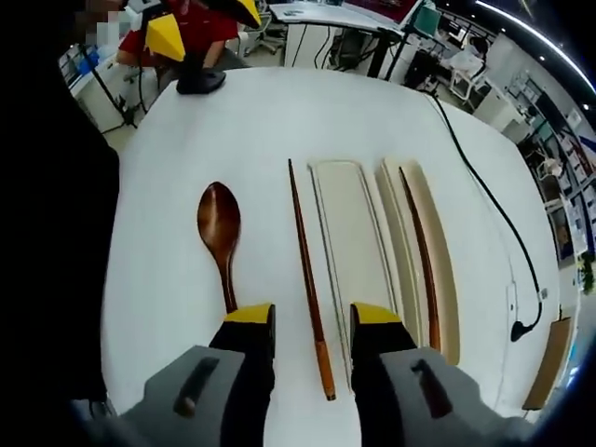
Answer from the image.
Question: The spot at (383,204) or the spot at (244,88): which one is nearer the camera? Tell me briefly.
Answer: the spot at (383,204)

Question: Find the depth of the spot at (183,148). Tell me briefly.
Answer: 19.4 centimetres.

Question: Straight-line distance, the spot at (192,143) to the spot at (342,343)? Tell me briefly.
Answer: Around 26.3 centimetres, point to point.

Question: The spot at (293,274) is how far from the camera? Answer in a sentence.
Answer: It's 15.6 centimetres away.

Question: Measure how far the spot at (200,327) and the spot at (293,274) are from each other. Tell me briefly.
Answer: About 9.3 centimetres.

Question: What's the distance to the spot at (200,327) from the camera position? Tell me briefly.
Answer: Maybe 12.6 centimetres.

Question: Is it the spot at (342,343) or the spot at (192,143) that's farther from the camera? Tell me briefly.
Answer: Farther: the spot at (192,143)

